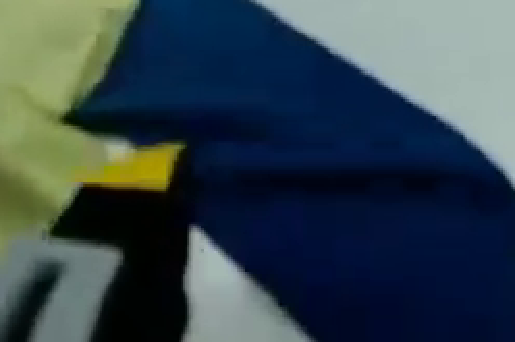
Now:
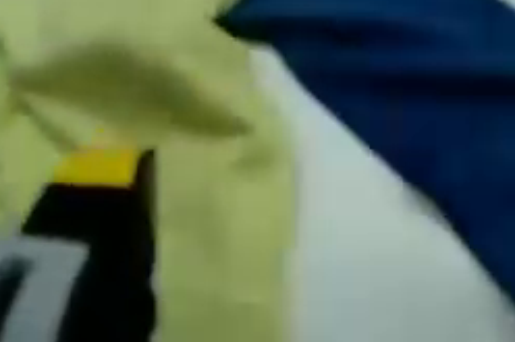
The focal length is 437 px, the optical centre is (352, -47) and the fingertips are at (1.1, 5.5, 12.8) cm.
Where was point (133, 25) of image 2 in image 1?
out of view
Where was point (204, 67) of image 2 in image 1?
[56, 169]
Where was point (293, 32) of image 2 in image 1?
[148, 124]
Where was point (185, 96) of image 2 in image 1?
[42, 202]
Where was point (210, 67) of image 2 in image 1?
[62, 169]
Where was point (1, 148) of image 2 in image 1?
out of view
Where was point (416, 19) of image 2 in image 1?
[267, 104]
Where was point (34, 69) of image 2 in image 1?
out of view
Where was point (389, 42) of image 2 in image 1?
[245, 133]
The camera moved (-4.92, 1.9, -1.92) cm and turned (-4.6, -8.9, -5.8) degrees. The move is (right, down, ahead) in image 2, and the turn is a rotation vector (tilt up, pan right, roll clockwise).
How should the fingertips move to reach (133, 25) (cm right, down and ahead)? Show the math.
Same point in image 1: out of view, so can't triangulate
Depth by eye ≈ 18.5 cm
Right of the camera ≈ -10.3 cm
Down from the camera ≈ 3.4 cm
Offset = (right, down, depth) − fingertips = (-10.3, 3.4, 18.5) − (1.1, 5.5, 12.8) = (-11.4, -2.1, 5.7) cm
Would closing now pinch that exact spot? no
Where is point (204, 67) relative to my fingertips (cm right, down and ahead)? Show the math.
Same point in image 1: (56, 169)
Lens distortion: too large to triangulate
Depth by eye ≈ 18.3 cm
Right of the camera ≈ -6.6 cm
Down from the camera ≈ 5.1 cm
Offset = (right, down, depth) − fingertips = (-6.6, 5.1, 18.3) − (1.1, 5.5, 12.8) = (-7.7, -0.4, 5.5) cm
Would closing now pinch that exact spot? no
